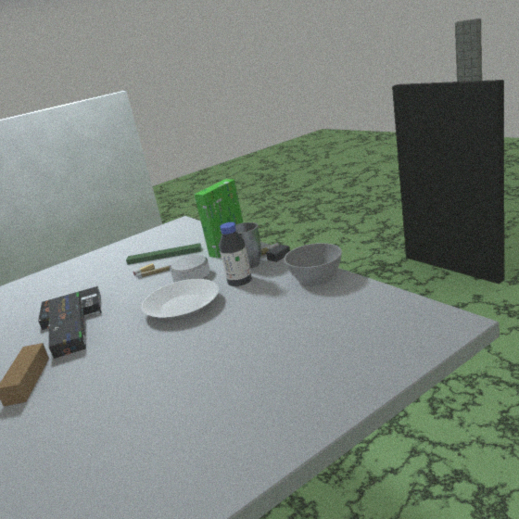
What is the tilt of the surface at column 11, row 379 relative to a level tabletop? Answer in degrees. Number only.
0
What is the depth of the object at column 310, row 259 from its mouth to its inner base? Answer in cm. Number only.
4
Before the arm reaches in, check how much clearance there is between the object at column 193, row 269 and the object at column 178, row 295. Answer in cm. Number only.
2
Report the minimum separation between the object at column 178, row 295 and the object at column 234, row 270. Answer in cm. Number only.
3
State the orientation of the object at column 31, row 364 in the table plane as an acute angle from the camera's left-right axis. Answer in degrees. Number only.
86
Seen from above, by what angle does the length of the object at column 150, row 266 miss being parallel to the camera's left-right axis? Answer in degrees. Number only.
36
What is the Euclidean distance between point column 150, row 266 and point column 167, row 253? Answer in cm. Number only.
7
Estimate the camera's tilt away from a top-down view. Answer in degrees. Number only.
67
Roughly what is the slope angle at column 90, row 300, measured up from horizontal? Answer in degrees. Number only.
1
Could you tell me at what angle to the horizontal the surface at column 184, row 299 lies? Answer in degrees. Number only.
1
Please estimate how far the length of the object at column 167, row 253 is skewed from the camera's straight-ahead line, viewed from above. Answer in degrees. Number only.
87
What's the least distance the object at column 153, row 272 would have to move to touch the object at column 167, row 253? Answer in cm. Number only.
7
